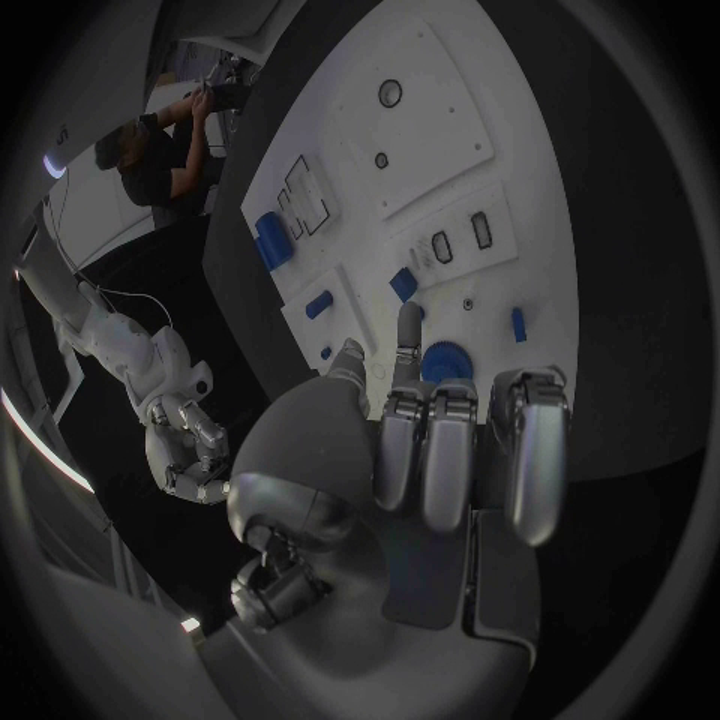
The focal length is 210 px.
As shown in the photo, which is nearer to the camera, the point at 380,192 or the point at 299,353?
the point at 380,192

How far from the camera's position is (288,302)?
0.311 metres

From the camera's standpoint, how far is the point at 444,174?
131 mm

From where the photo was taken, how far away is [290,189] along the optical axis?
0.201 meters

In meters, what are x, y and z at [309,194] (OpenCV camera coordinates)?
(-0.059, -0.148, 0.194)

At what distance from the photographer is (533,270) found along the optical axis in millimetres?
131

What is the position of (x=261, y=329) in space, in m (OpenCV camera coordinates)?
(-0.239, -0.061, 0.445)

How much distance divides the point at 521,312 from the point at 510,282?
23 mm

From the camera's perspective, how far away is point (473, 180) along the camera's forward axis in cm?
12.7

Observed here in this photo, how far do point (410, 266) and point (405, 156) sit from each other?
8.2cm

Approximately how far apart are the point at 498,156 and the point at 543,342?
13.8cm

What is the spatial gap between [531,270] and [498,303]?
0.040 m

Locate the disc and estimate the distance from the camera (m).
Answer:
(444, 362), 0.210 m

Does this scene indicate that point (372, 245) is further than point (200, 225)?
No

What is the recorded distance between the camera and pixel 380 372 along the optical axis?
293mm

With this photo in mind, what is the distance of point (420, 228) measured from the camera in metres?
0.164

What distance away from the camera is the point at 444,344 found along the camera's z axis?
8.33 inches

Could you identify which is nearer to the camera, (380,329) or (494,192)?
(494,192)
